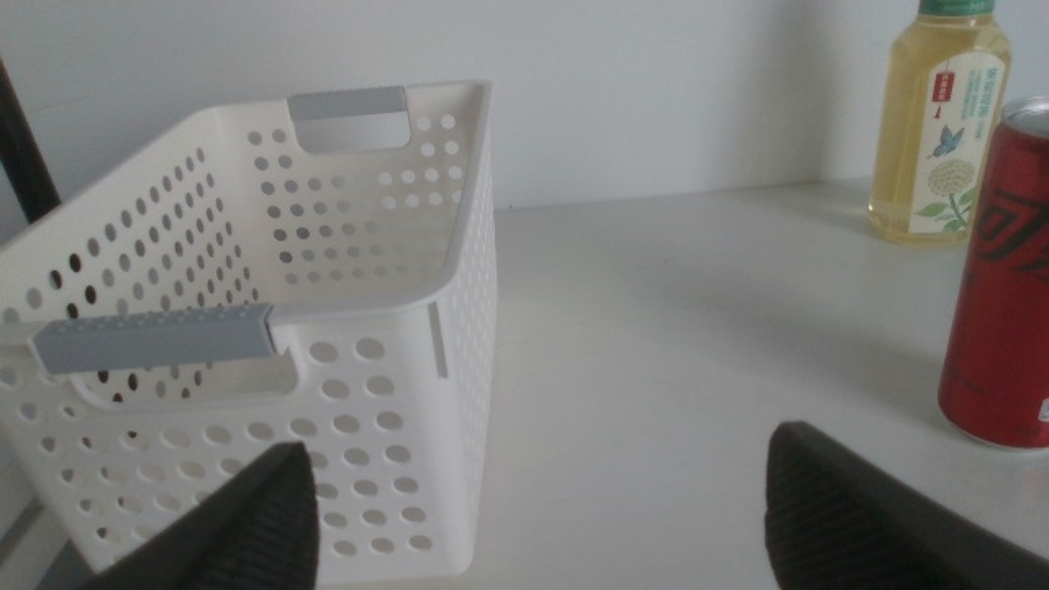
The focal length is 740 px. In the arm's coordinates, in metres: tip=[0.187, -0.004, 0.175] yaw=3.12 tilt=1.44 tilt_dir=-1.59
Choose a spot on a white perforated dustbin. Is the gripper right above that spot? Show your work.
White perforated dustbin: at (246, 328)
Where the gripper would land: below the picture
Error right in the picture: about -0.090 m
Error up in the picture: about 0.104 m
Picture right, in the arm's axes = (cos(yaw), sin(yaw)) = (cos(3.12), sin(3.12)) = (-1.000, 0.022)
Picture up, in the arm's axes = (-sin(yaw), cos(yaw)) = (-0.022, -1.000)
Move = error right * picture right + error up * picture up = -0.090 * (-1.000, 0.022) + 0.104 * (-0.022, -1.000) = (0.088, -0.106) m
Goal = tip + move = (0.187, -0.004) + (0.088, -0.106) = (0.275, -0.110) m
Distance to move = sqrt(0.088^2 + (-0.106)^2) = 0.138 m
Lined up (within 0.02 m)? 0.138 >= 0.02, so no
